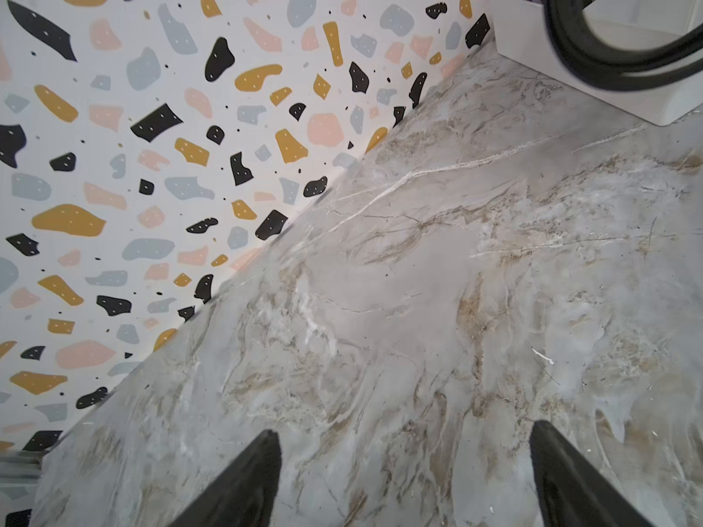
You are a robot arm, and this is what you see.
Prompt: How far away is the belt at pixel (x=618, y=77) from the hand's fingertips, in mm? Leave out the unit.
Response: 397

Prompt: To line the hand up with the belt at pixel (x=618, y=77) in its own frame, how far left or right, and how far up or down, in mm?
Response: right: 232, up: 120

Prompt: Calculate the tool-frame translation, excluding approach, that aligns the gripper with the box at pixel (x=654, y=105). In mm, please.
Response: right: 253, up: 96

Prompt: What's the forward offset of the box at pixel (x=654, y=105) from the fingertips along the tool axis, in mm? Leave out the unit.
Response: 265

